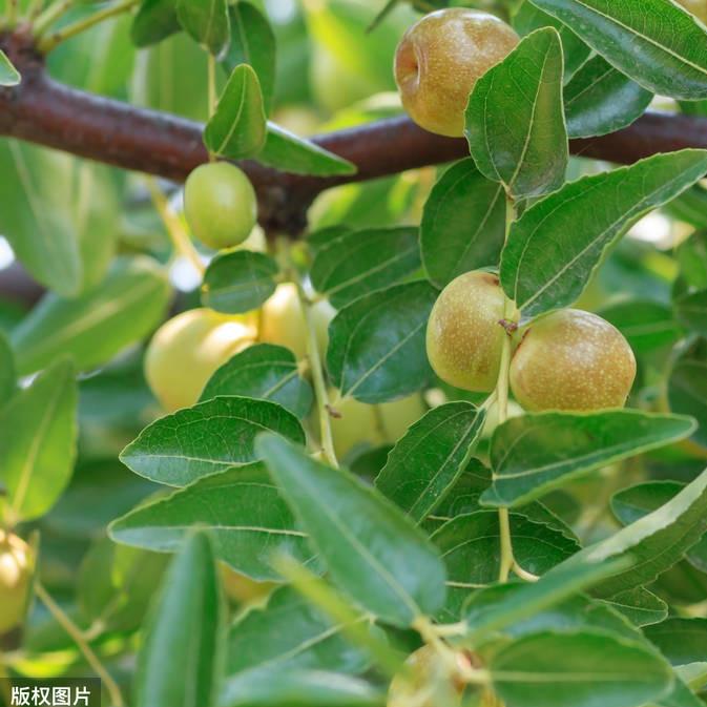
At its longest, the unripe green jujube at (449, 64) measures roughly 1.2in.
The camera is separated from the unripe green jujube at (449, 64) by 16.7in.
Taking depth into account, the leaf stem at (82, 646) and the unripe green jujube at (449, 64) are 8.0in apart.
Measured from the camera, the leaf stem at (82, 646) is 20.4in away.
